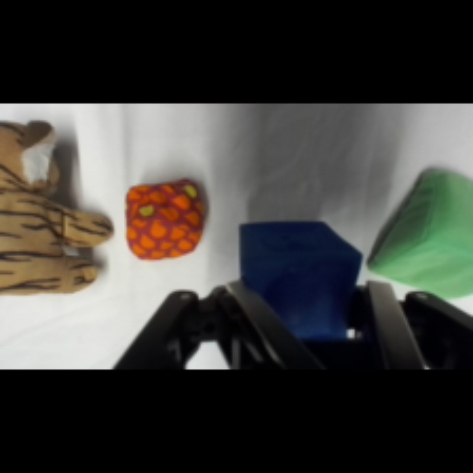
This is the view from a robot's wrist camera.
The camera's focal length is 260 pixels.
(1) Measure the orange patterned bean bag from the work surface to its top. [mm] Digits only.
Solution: 55
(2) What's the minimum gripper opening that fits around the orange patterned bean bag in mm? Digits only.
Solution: 52
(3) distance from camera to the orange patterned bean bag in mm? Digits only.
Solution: 173
